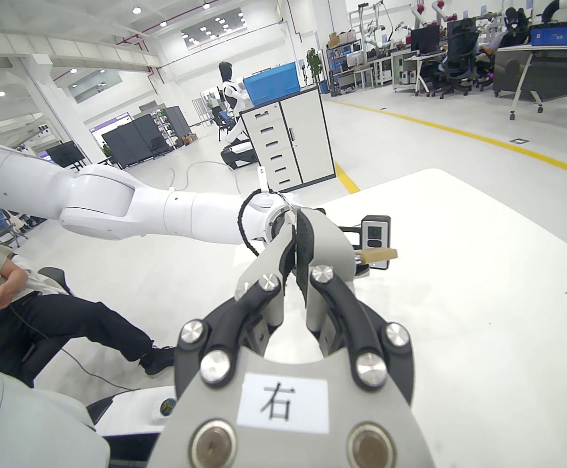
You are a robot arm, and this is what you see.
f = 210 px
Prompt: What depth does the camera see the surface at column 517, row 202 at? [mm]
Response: 1245 mm.

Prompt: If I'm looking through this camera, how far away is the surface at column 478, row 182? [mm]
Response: 1523 mm.

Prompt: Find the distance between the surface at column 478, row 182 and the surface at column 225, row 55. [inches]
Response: 259.0 in.

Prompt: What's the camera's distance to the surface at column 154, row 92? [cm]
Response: 531.9 cm.

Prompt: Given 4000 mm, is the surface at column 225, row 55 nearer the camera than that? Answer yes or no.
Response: No.

